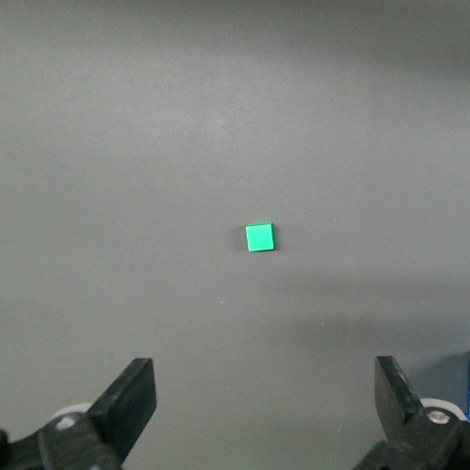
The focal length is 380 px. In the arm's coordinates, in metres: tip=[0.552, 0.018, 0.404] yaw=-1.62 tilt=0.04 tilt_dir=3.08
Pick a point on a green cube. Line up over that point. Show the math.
Green cube: at (259, 234)
Spot straight below the gripper: (283, 246)
Error right in the image ≈ -0.034 m
Error up in the image ≈ 0.020 m
Image right, in the arm's axes = (cos(yaw), sin(yaw)) = (cos(-1.62), sin(-1.62)) = (-0.049, -0.999)
Image up, in the arm's axes = (-sin(yaw), cos(yaw)) = (0.999, -0.049)
Move = error right × image right + error up × image up = -0.034 × (-0.049, -0.999) + 0.020 × (0.999, -0.049) = (0.022, 0.033) m
Target = tip + move = (0.552, 0.018) + (0.022, 0.033) = (0.574, 0.051) m
Length of the move = √(0.022² + 0.033²) = 0.040 m
Lined up already (within 0.02 m)? 0.040 ≥ 0.02, so no
